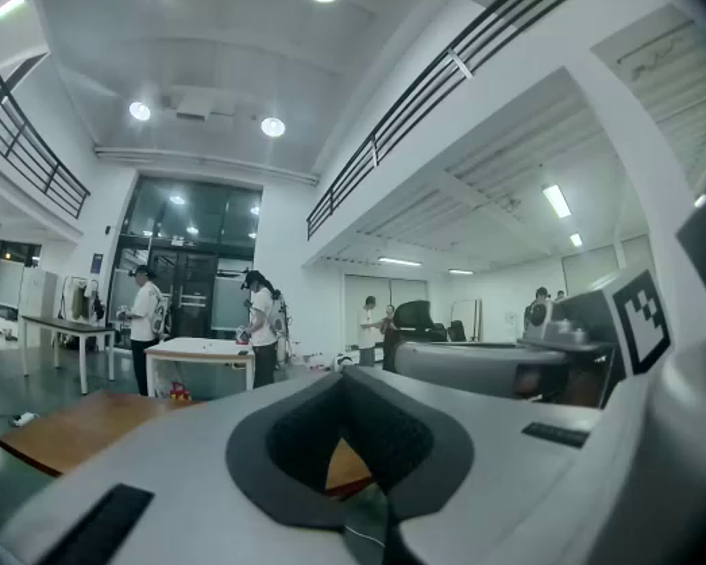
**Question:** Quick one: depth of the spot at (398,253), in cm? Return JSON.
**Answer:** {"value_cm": 452}

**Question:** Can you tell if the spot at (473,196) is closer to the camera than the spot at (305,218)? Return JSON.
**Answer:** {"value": true}

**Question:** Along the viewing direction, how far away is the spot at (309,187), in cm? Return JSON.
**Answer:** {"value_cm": 524}

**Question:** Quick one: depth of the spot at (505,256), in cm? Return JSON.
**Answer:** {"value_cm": 475}

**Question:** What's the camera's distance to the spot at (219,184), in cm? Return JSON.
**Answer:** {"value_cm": 433}

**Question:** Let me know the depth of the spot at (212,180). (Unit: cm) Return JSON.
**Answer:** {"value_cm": 408}

